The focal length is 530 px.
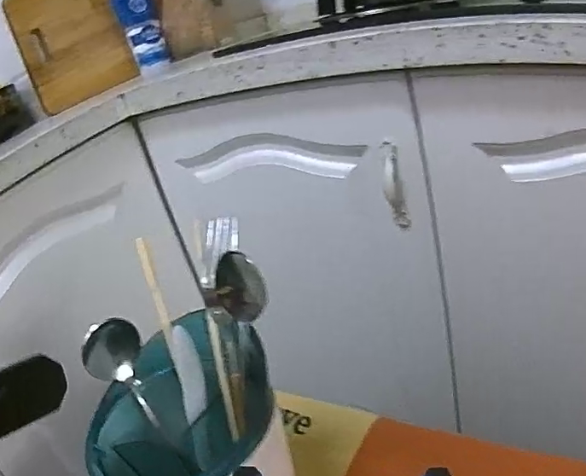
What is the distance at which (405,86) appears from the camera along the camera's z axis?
53.4cm

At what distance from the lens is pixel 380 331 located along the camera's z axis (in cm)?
74.2

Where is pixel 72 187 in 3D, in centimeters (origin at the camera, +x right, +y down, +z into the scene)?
(-31.6, -8.4, 71.5)

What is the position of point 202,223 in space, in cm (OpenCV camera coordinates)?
(-14.4, -2.5, 83.7)

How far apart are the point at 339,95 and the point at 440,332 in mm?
336

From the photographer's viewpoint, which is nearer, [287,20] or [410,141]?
[410,141]

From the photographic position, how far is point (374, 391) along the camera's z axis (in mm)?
820

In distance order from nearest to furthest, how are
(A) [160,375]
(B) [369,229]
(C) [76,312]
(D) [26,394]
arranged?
(D) [26,394]
(A) [160,375]
(B) [369,229]
(C) [76,312]

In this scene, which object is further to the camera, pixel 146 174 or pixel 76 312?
pixel 146 174

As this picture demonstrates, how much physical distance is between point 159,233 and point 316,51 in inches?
17.17

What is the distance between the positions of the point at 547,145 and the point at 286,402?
0.353 m

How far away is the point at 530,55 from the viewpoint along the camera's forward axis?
0.421m

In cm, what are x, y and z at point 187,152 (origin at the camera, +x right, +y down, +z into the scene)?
(-15.7, -13.2, 77.2)

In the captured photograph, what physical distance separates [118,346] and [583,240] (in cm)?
45.9

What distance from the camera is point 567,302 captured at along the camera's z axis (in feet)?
1.775

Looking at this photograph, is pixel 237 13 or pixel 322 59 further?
pixel 237 13

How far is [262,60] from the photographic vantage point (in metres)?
0.588

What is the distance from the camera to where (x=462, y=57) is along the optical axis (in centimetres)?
46.0

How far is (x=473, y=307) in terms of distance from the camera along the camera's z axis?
0.628 metres

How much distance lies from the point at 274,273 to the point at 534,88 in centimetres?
48.1

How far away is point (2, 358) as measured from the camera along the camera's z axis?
624mm

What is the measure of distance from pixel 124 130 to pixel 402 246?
45.6 centimetres

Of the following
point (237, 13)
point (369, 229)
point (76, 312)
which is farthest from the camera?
point (237, 13)
